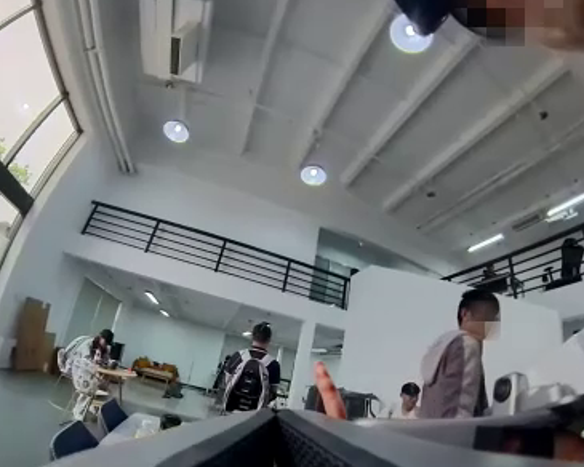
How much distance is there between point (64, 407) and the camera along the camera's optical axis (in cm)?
178.9

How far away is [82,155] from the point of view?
3.681 meters

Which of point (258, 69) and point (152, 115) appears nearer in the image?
point (258, 69)

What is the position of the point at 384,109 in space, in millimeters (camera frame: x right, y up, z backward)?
(1771, 2452, -4545)

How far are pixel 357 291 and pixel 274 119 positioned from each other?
407.2 centimetres

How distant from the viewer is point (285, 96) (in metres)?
4.671

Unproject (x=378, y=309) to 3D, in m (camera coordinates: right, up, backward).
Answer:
(1.601, -1.336, -4.147)

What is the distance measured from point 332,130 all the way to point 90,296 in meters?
6.736

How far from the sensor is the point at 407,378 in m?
2.867

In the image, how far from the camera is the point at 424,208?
6144mm

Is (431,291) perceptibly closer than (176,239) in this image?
Yes

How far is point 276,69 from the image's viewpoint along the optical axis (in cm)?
424.0

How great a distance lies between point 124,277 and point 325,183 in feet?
18.005

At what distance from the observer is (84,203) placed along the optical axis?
4.047m

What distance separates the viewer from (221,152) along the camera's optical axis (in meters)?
5.866

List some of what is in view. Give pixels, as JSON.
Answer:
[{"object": "shrimp", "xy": [325, 389]}]

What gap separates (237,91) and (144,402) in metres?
6.799

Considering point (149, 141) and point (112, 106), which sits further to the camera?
point (149, 141)
